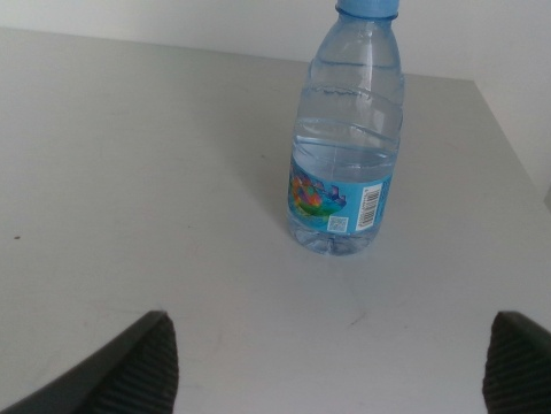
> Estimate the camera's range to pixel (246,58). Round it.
Roughly 60 centimetres.
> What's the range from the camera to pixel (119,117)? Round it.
Roughly 47 centimetres.
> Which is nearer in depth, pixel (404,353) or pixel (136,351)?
Pixel (136,351) sits closer.
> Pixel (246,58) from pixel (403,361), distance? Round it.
That's roughly 43 centimetres.
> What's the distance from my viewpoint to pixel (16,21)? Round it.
62 centimetres or so.
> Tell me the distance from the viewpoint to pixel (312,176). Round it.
Pixel (312,176) sits about 31 centimetres away.
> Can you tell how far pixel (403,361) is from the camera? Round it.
I'd say 28 centimetres.
